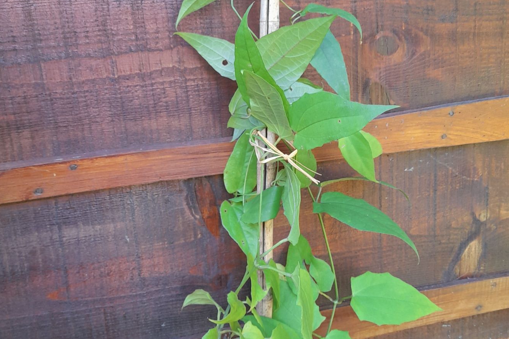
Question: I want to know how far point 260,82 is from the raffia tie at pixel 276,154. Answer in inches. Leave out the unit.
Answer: 6.2

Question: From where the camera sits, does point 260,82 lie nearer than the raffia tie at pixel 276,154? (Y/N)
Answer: Y

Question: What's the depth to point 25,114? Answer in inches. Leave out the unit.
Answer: 40.0

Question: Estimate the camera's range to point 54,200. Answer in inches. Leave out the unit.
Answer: 41.6

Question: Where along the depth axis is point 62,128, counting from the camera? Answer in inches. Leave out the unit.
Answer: 40.6

